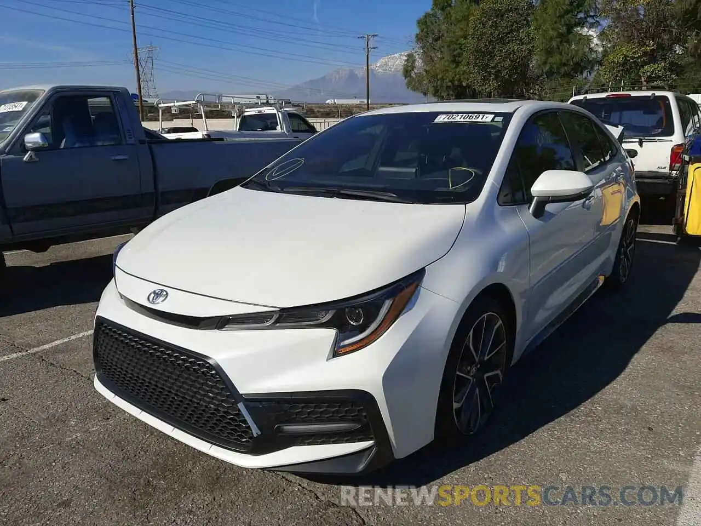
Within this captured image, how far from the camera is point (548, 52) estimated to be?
1594 inches

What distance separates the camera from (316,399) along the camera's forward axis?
218cm

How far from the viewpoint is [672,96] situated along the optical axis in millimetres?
8094

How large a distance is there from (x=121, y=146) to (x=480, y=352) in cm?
454

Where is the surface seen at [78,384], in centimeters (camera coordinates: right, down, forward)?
(-168, 75, 364)

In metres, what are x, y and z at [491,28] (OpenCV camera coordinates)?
(9.78, -16.28, 40.84)

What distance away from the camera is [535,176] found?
3424 millimetres

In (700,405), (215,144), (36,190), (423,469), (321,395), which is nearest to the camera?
(321,395)

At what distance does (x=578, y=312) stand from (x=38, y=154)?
15.9 feet

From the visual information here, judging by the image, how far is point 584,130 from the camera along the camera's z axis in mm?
4434

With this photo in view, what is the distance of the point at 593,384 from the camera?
350cm

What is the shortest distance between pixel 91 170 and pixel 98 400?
292cm

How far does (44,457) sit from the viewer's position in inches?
112

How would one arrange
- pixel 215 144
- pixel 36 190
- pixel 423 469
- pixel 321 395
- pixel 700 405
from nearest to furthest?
pixel 321 395 < pixel 423 469 < pixel 700 405 < pixel 36 190 < pixel 215 144

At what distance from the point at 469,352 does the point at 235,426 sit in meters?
1.09

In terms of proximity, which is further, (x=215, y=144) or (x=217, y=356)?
(x=215, y=144)

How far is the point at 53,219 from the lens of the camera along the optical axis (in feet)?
17.6

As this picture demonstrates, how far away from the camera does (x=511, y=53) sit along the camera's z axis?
41062 mm

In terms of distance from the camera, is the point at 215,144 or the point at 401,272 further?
the point at 215,144

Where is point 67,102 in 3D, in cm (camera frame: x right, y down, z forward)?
(-274, -155, 570)

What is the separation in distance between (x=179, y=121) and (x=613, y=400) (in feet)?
104

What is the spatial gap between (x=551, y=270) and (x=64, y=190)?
434 centimetres

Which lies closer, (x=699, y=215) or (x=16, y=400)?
(x=16, y=400)
